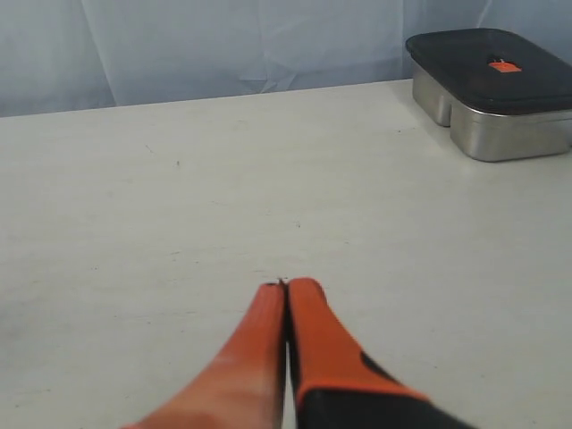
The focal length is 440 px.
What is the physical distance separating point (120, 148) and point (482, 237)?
1.381ft

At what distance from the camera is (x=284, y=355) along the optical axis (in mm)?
103

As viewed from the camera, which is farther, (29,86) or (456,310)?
(29,86)

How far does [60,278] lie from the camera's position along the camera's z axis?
0.372 metres

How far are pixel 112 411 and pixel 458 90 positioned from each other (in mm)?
424

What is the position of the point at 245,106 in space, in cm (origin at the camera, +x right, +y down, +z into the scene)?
(-5.6, -12.9, 62.9)

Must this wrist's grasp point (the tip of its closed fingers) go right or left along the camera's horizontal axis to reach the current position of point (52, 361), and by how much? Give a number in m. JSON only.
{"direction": "left", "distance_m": 0.162}

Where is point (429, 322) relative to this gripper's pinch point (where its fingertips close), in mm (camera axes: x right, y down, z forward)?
(101, 55, 194)

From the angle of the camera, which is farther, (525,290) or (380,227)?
(380,227)

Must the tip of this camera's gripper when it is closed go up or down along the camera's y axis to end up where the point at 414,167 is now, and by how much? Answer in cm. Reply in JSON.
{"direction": "up", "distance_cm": 6.5}

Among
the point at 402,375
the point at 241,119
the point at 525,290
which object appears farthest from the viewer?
the point at 241,119

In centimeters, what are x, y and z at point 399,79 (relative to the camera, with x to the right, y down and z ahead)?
(18.6, -19.1, 71.7)

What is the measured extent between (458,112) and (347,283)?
0.808ft

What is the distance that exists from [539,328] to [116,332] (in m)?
0.298

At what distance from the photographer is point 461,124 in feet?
1.561

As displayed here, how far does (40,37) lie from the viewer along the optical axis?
62.9 centimetres

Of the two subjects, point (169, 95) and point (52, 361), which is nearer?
point (52, 361)

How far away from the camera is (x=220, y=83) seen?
694 millimetres

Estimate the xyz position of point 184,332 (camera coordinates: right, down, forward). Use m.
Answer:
(-0.072, 0.098, 0.319)

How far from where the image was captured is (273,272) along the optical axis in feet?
1.189

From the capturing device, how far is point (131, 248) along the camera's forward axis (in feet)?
1.299

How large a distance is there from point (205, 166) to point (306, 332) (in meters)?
0.429

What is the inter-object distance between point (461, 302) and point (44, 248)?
1.176 feet

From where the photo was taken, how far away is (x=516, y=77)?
1.542 feet

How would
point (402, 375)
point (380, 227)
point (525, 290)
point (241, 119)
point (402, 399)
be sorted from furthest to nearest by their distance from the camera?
point (241, 119)
point (380, 227)
point (525, 290)
point (402, 375)
point (402, 399)

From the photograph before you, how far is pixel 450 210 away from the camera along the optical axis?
16.28 inches

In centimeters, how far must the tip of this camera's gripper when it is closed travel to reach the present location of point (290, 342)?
1.2
